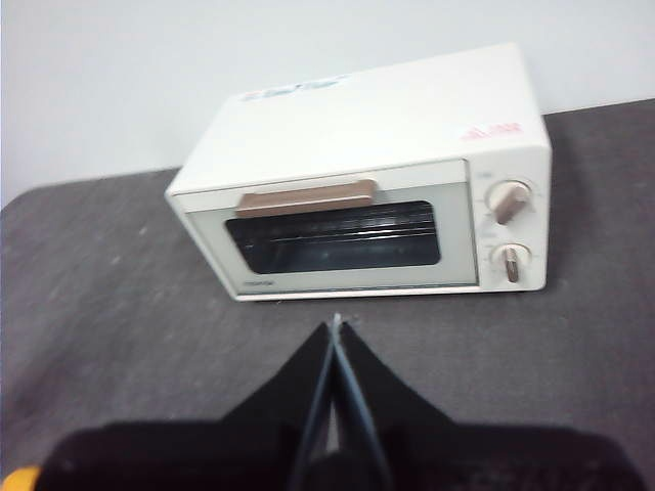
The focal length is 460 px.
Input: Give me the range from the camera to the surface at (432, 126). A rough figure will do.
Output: The camera is 17 in from the surface at (432, 126).
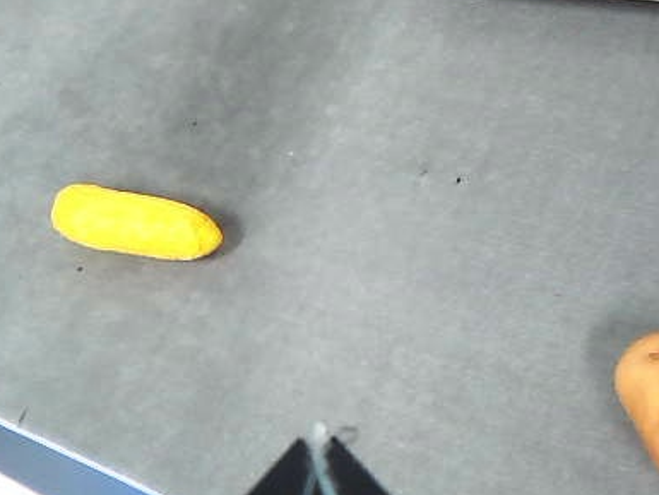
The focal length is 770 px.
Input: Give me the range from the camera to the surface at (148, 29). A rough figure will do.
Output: The camera is 26 in from the surface at (148, 29).
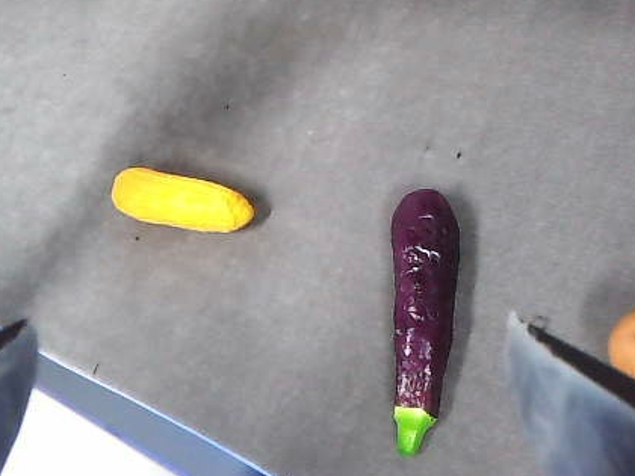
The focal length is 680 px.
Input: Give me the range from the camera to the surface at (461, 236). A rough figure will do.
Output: The camera is 19 in from the surface at (461, 236).
